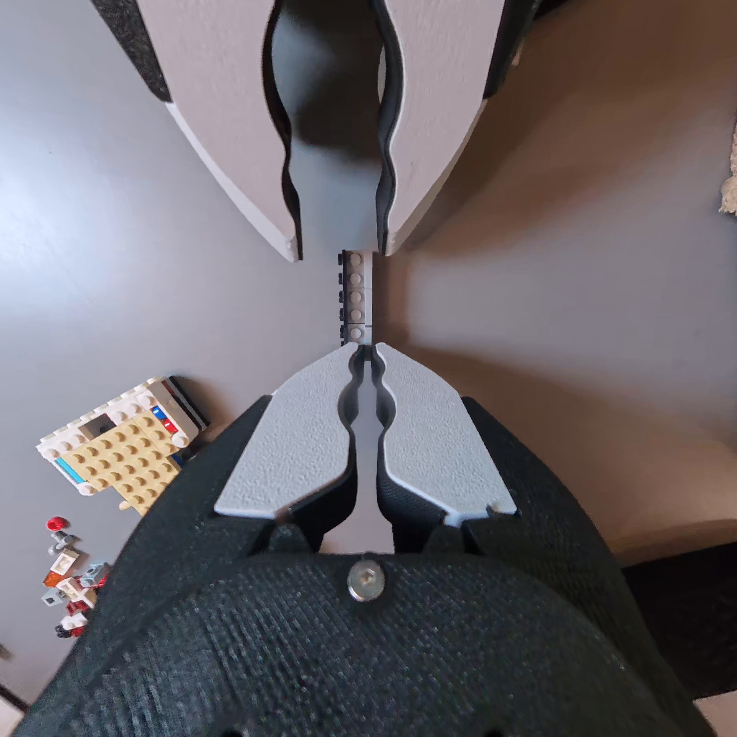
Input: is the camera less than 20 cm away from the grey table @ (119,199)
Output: yes
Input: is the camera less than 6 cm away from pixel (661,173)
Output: no
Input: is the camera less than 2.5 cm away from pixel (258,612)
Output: no
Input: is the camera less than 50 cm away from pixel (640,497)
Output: yes
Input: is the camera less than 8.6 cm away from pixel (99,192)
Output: no
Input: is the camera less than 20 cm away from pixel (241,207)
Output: yes
